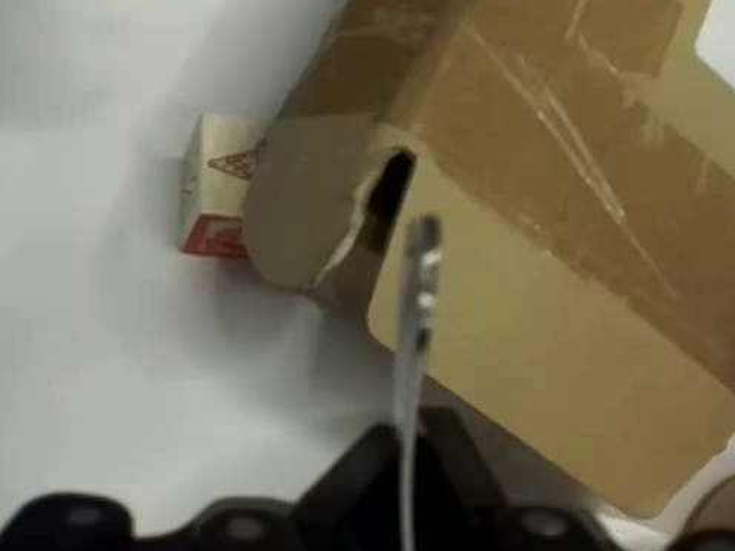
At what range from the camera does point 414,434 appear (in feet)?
0.50

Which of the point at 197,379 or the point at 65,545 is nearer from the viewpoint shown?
the point at 65,545

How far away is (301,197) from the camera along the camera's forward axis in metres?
0.25

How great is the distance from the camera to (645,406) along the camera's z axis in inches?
11.06

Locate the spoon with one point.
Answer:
(412, 371)

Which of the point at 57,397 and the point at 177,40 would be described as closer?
the point at 57,397

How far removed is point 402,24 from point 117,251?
0.322 feet

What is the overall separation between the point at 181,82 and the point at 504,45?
4.00 inches

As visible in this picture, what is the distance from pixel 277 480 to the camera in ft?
0.97

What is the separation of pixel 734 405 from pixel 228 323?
0.13 meters

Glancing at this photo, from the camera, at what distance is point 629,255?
0.28 metres

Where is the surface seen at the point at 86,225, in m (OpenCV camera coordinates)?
(-0.079, -0.014, 0.301)

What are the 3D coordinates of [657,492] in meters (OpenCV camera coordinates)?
(0.071, 0.055, 0.283)

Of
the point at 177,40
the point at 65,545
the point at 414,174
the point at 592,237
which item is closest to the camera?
the point at 65,545

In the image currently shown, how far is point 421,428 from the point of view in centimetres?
16.1

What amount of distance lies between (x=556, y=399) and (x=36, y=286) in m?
0.14

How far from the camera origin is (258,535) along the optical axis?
12.0 centimetres

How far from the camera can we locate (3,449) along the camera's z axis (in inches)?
10.68
